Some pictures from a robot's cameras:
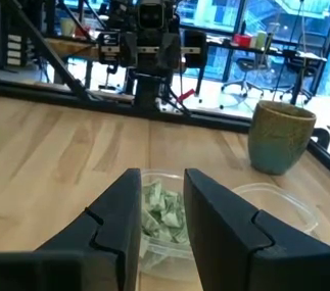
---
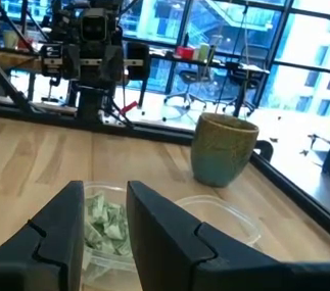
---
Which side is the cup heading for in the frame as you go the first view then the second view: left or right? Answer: Left.
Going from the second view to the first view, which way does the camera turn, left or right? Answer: Left.
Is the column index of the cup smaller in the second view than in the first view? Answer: Yes.
